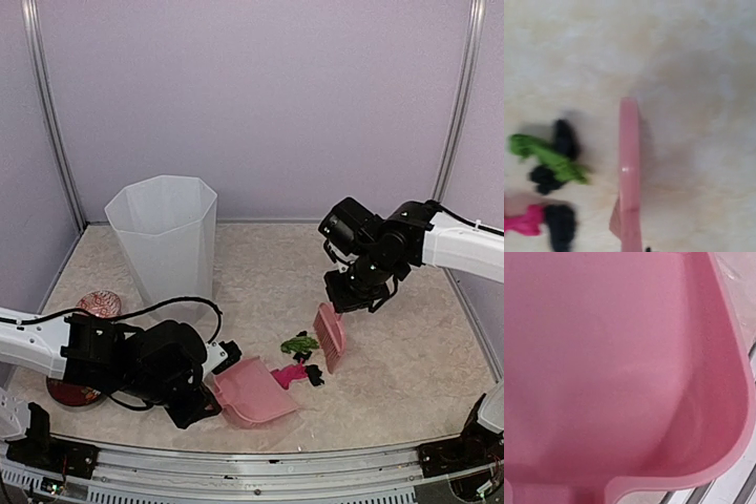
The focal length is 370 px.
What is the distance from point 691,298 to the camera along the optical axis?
161 millimetres

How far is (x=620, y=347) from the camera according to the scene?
14.5 centimetres

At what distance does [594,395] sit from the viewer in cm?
13.7

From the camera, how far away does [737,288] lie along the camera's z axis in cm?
22.3

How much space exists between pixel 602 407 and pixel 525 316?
4.6cm

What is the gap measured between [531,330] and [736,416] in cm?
8.2

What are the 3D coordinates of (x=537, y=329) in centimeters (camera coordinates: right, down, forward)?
(-3.5, -1.9, 13.7)

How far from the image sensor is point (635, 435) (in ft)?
0.45

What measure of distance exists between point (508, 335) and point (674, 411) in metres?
0.07

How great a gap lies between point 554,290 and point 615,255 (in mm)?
34

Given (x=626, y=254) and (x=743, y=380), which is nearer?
(x=743, y=380)

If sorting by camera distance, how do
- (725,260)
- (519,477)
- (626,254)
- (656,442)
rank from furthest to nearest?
(725,260) > (626,254) > (656,442) > (519,477)

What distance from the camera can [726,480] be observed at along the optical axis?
205 millimetres

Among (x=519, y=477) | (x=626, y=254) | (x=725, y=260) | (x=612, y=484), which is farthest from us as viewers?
(x=725, y=260)

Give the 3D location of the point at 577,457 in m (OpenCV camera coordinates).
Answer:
(-0.018, 0.029, 0.127)

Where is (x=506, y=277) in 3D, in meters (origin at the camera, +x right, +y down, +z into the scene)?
(-0.049, -0.042, 0.140)

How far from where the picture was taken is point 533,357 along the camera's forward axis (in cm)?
13.4

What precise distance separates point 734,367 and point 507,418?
0.09 metres

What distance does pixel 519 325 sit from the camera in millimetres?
135

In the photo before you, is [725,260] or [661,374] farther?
[725,260]

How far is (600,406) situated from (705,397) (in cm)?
4.3

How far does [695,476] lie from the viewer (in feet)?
0.34

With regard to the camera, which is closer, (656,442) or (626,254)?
(656,442)
